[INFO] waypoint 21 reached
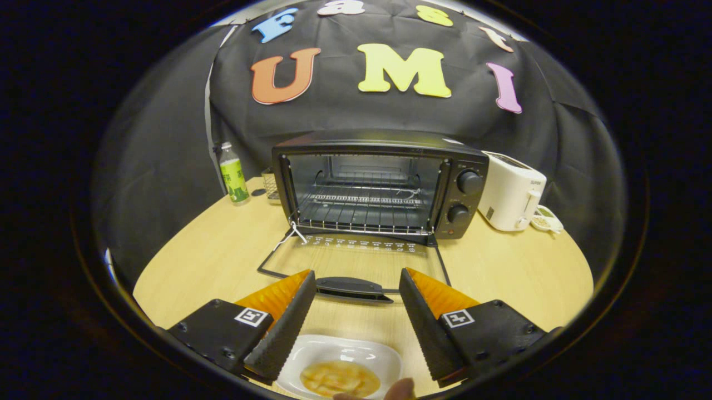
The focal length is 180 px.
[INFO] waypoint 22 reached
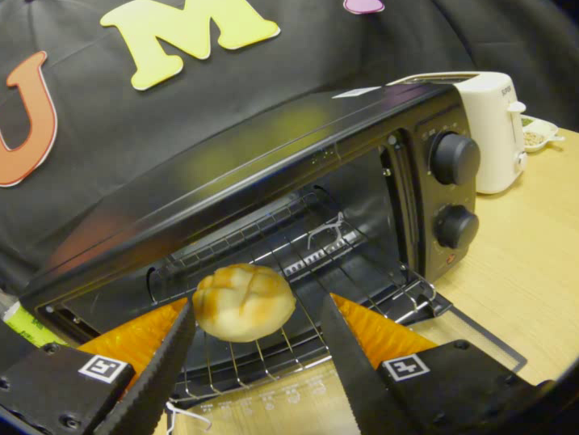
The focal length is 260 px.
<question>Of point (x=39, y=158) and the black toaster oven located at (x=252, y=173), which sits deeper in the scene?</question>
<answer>Point (x=39, y=158).</answer>
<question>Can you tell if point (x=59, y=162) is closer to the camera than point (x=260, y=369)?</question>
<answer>No.</answer>
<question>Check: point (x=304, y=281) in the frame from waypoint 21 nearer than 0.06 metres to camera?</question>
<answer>No.</answer>
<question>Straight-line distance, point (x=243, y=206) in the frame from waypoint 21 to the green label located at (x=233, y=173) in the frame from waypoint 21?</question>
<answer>0.116 metres.</answer>
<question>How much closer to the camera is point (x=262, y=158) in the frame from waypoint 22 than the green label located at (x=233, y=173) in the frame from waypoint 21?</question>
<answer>0.272 metres.</answer>
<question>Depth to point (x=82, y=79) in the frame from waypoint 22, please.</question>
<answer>0.336 metres.</answer>
